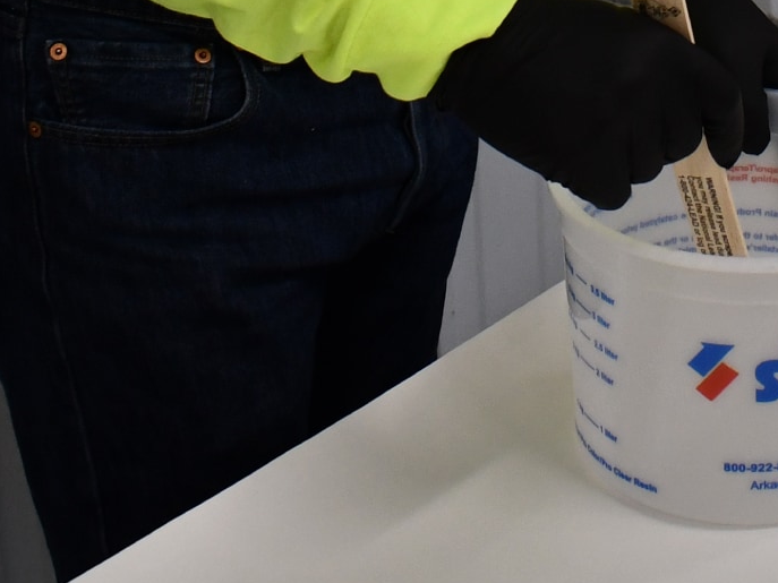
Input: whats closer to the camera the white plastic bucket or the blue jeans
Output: the white plastic bucket
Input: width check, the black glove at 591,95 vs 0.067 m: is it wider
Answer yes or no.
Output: yes
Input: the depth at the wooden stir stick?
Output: about 1.29 m
